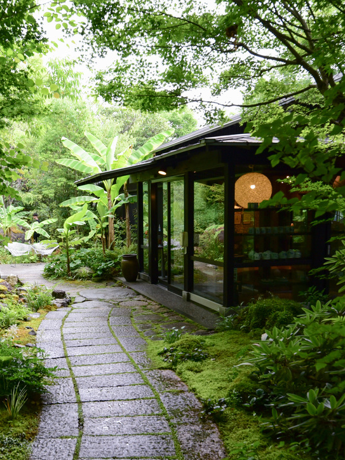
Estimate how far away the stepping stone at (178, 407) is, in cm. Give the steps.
Edges: (164, 406), (202, 406)
True size ≈ 33.8 cm
Size in the image = 202 − 164 = 38 px
Focal length ≈ 420 px
Distance = focal length × true size ÷ size in the image = 420 × 33.8 ÷ 38 = 373.6 cm
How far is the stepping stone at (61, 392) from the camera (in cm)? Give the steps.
Edges: (41, 395), (75, 395)
True size ≈ 33.3 cm
Size in the image = 75 − 41 = 34 px
Distance = focal length × true size ÷ size in the image = 420 × 33.3 ÷ 34 = 411.4 cm
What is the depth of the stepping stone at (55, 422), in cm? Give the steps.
Edges: (39, 423), (78, 423)
True size ≈ 33.8 cm
Size in the image = 78 − 39 = 39 px
Distance = focal length × true size ÷ size in the image = 420 × 33.8 ÷ 39 = 364.0 cm
